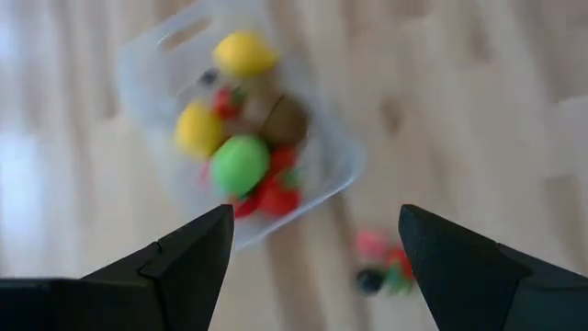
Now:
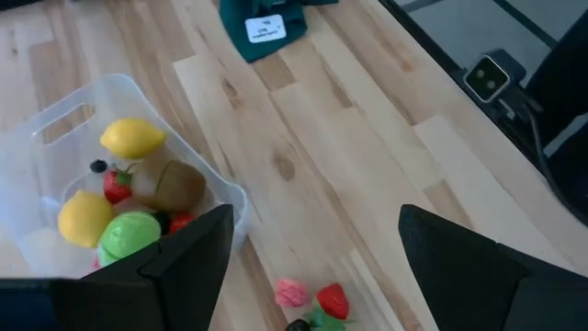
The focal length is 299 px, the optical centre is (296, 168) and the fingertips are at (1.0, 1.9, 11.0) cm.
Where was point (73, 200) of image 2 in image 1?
[188, 112]
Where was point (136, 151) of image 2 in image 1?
[247, 70]
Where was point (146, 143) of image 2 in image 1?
[257, 64]
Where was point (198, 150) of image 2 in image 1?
[311, 78]
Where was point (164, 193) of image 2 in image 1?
[273, 126]
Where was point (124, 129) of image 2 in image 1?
[236, 47]
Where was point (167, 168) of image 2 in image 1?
[277, 106]
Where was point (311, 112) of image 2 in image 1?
[438, 57]
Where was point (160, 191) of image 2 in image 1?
[269, 124]
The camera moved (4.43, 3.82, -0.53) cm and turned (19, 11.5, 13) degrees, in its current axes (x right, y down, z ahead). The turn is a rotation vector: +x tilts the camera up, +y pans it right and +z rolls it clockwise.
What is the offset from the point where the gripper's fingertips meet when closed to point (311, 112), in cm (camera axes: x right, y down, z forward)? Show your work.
Same point in image 1: (438, 57)
Lens distortion: small
Corrected for the turn = (438, 57) rotated by (-19, -11.5, -13) degrees = (349, 145)
Shift in x = 349 − 311 = 38 px
Pixels from centre = 349 − 296 = 53 px
Depth = (focal length × move right − pixels from centre × move ahead) / shift = (299 × 4.43 − 53 × (-0.53)) / 38 = (1324.57 − (-28.09)) / 38 = 1352.66 / 38 = 35.6 cm
Right of the camera = (x − centre x) × depth / focal length = (311 − 296) × 35.6 / 299 = 1.8 cm
Down from the camera = (y − centre y) × depth / focal length = (112 − 168) × 35.6 / 299 = -6.7 cm
From the fingertips = (right, down, depth) − fingertips = (1.8, -6.7, 35.6) − (1.0, 1.9, 11.0) = (0.8, -8.6, 24.6) cm
Between the fingers? no
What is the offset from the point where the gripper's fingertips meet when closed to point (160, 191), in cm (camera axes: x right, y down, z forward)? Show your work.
Same point in image 1: (269, 124)
Lens distortion: small
Corrected for the turn = (269, 124) rotated by (-19, -11.5, -13) degrees = (208, 239)
Shift in x = 208 − 160 = 48 px
Pixels from centre = 208 − 296 = -88 px
Depth = (focal length × move right − pixels from centre × move ahead) / shift = (299 × 4.43 − (-88) × (-0.53)) / 48 = (1324.57 − 46.64) / 48 = 1277.93 / 48 = 26.6 cm
Right of the camera ≈ -12.2 cm
Down from the camera ≈ 2.1 cm
From the fingertips = (right, down, depth) − fingertips = (-12.2, 2.1, 26.6) − (1.0, 1.9, 11.0) = (-13.2, 0.2, 15.6) cm
Between the fingers? no
